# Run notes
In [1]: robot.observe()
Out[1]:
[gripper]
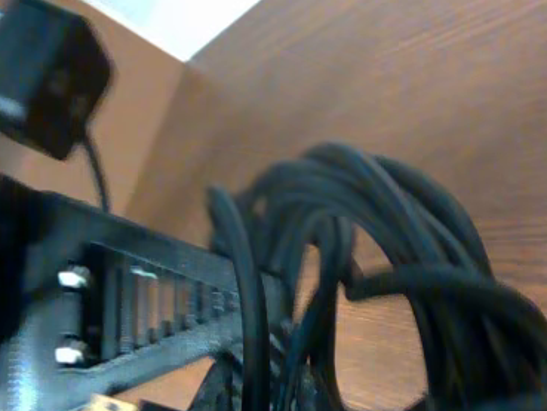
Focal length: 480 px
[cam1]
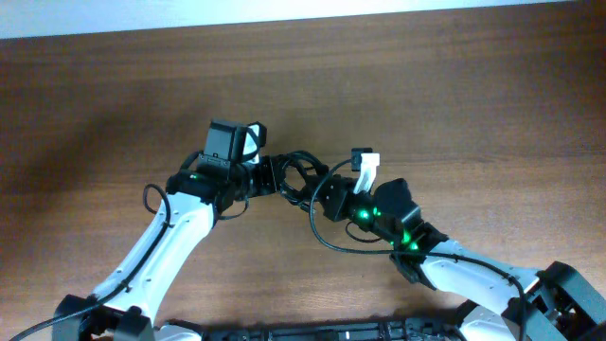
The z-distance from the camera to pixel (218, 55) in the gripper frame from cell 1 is 78.4 centimetres.
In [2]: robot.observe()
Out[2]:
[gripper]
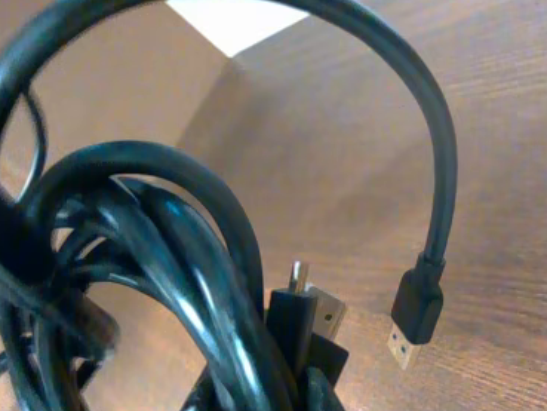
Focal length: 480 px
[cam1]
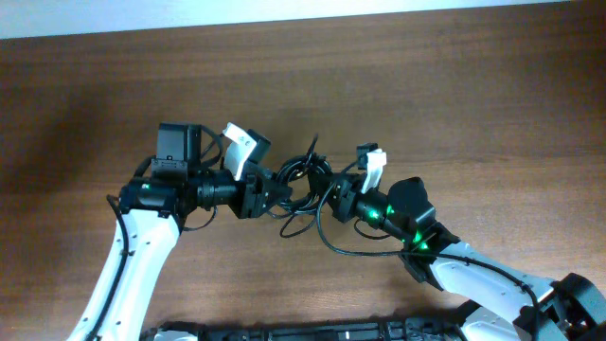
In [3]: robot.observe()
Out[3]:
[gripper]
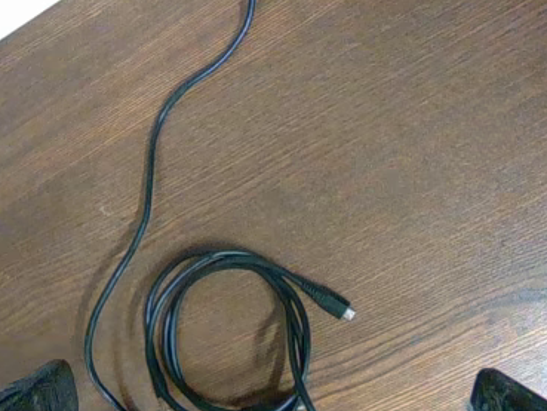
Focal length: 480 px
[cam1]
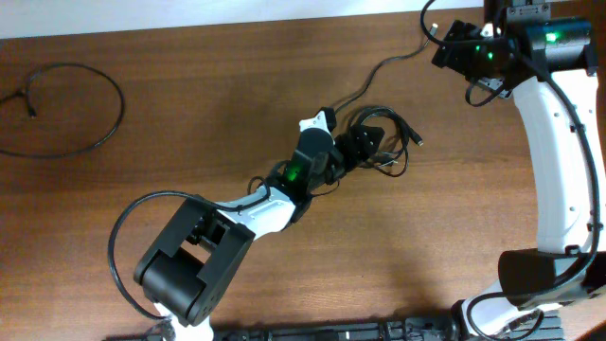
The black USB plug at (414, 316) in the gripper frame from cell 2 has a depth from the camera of 15.4 centimetres.
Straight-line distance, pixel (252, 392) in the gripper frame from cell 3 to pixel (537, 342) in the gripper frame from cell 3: 21.7 centimetres.
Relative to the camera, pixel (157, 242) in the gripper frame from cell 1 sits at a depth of 14.9 centimetres.
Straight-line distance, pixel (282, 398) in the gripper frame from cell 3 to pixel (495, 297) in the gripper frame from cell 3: 18.0 centimetres.
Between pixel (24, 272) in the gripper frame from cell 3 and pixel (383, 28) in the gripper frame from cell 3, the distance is 37.2 centimetres.
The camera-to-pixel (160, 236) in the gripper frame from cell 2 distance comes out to 8.8 centimetres.
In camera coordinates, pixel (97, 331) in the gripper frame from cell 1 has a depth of 14.1 centimetres.
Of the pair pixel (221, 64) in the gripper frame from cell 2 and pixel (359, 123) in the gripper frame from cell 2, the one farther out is pixel (221, 64) in the gripper frame from cell 2.
